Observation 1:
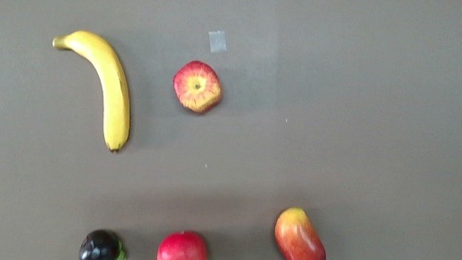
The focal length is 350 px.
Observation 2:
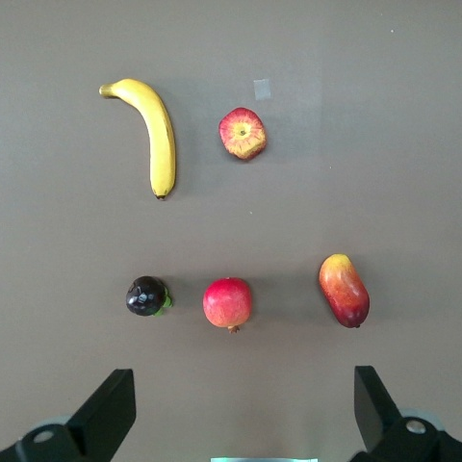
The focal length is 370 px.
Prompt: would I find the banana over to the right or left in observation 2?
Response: left

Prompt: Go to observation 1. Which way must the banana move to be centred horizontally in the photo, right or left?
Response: right

